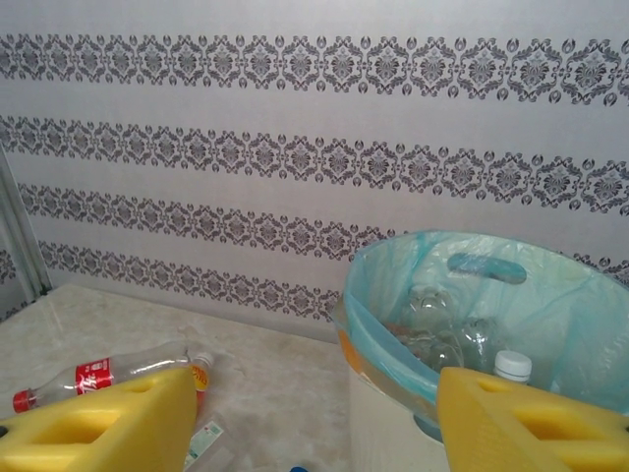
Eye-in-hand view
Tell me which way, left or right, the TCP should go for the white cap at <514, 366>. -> right
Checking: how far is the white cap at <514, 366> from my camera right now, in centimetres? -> 36.7
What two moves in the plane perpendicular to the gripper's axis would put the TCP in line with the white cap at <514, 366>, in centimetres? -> right 19.2, down 19.6
